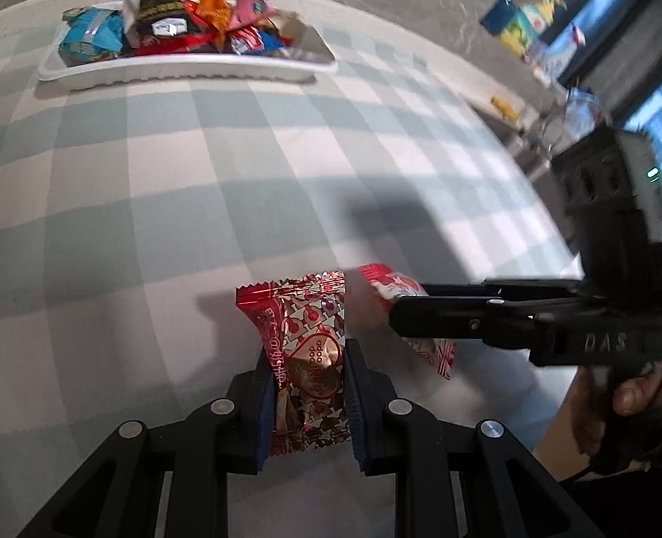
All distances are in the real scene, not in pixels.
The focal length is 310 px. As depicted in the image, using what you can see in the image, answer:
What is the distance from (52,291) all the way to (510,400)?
28.8 centimetres

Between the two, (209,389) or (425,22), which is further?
(425,22)

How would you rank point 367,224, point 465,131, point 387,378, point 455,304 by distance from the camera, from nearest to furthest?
1. point 387,378
2. point 455,304
3. point 367,224
4. point 465,131

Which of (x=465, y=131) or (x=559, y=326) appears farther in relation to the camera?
(x=465, y=131)

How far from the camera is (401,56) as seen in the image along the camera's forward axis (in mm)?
459

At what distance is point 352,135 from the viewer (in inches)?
9.58

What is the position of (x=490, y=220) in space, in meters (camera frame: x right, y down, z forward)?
(0.166, -0.050, 0.288)

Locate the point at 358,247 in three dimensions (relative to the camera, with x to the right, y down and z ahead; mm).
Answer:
(16, -13, 184)

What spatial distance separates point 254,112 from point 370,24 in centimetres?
36.7

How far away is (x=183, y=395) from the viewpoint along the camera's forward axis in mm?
106

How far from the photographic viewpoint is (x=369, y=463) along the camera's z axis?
0.07 meters

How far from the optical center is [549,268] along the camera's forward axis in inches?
12.87

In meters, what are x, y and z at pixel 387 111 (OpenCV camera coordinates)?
(0.063, -0.171, 0.301)

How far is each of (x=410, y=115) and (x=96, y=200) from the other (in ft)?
1.08

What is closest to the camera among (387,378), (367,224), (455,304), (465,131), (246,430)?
(246,430)

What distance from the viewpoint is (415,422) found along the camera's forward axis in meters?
0.07

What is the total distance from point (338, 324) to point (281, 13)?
0.31m

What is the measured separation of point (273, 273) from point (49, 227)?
12.2cm

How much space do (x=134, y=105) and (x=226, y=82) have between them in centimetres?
8.1

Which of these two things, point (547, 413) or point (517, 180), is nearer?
point (547, 413)

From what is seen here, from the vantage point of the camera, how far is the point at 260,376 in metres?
0.09

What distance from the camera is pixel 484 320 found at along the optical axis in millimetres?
114

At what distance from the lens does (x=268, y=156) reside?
18.8 centimetres
